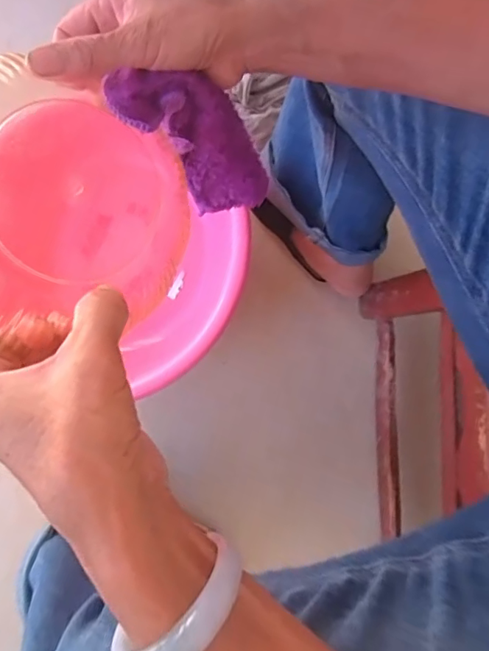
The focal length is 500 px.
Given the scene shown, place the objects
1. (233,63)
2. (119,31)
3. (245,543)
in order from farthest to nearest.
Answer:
1. (245,543)
2. (233,63)
3. (119,31)

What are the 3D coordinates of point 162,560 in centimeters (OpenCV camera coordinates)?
(-3.2, 8.1, 20.5)

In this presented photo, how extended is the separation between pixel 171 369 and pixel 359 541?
37.6cm

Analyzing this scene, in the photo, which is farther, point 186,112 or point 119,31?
point 186,112

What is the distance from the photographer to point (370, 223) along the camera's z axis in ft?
1.871

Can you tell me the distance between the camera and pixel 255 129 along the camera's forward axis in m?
0.703

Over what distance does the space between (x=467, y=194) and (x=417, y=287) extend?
23.0 centimetres

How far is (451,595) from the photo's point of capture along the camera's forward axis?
0.344 m

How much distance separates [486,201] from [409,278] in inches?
9.75

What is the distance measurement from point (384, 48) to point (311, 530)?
2.114 feet

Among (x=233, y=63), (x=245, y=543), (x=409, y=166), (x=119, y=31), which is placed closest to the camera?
(x=119, y=31)

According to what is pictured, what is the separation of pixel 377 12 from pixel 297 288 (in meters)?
0.519

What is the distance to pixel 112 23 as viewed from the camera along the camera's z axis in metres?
0.258

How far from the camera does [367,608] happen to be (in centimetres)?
32.2

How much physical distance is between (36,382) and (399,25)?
0.885ft

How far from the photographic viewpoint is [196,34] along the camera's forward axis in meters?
0.237

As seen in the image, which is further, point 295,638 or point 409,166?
point 409,166

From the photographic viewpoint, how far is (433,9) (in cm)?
26.8

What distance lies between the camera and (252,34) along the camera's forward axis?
25.0cm

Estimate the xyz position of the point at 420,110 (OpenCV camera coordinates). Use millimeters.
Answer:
(125, -156, 345)

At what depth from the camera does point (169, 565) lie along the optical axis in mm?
206

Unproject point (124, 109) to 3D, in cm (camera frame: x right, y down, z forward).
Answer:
(-6.6, -11.9, 24.9)
